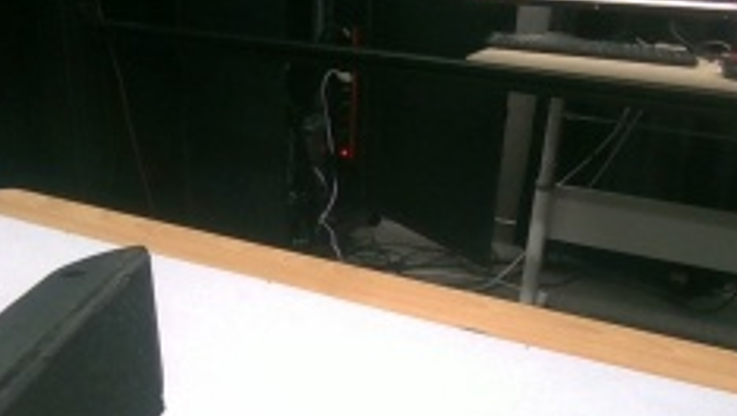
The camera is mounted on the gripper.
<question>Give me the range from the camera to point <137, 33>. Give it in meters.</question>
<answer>1.47 meters</answer>
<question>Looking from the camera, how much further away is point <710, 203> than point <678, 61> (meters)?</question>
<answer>0.62 meters</answer>
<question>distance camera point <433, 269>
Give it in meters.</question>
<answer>2.28 meters</answer>
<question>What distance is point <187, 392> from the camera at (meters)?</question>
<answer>0.39 meters</answer>
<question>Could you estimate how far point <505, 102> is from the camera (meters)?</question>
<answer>2.03 meters</answer>
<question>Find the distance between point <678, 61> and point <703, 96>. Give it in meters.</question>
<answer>0.37 meters</answer>
